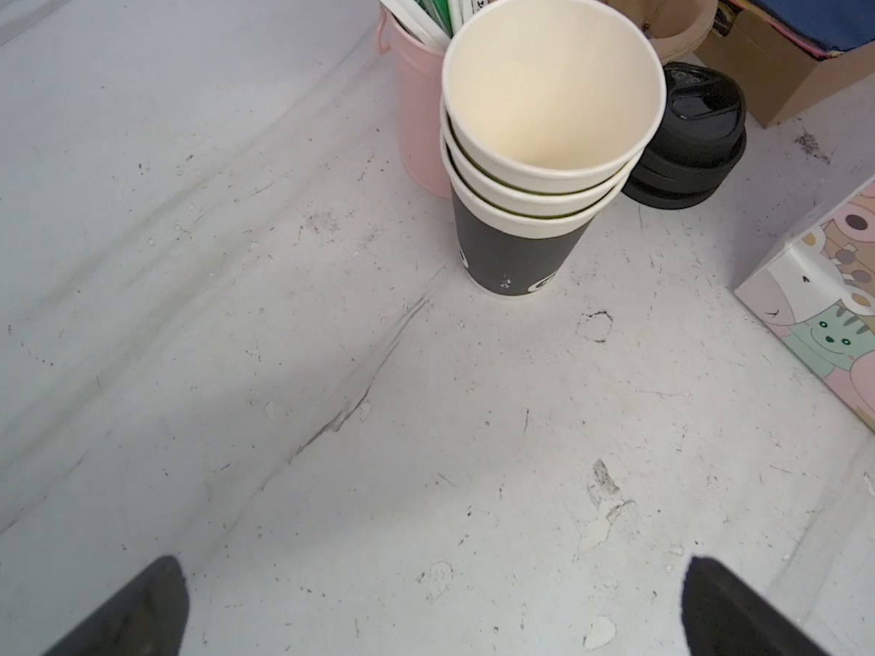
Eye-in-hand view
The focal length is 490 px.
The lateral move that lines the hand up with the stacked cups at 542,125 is 5 cm right.
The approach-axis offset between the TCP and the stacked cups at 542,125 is 20 cm.
